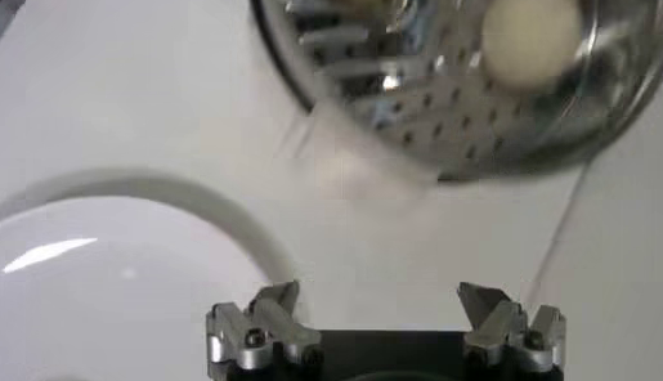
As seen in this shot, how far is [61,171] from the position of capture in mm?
390

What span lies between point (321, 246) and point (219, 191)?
115 mm

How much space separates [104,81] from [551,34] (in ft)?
1.24

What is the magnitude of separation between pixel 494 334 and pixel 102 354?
37.4 centimetres

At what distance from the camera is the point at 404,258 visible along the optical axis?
1.494 feet

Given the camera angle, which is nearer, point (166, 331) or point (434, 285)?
point (166, 331)

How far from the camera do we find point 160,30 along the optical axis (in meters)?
0.41

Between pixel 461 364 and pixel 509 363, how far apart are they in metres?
0.02

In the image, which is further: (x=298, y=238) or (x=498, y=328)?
(x=298, y=238)

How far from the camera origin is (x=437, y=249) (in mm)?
463

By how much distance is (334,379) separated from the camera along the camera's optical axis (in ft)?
0.46

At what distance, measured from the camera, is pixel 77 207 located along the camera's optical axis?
0.37 meters

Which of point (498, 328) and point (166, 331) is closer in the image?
point (498, 328)

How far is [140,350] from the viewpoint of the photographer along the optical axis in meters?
0.40

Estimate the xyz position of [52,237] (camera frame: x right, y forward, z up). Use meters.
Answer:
(-0.238, 0.374, -0.040)

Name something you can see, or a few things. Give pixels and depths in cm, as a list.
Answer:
- steamer tray (458, 95): 32.0 cm

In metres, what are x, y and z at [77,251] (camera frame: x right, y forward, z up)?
(-0.222, 0.384, -0.054)

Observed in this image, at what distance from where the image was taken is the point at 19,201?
384 mm
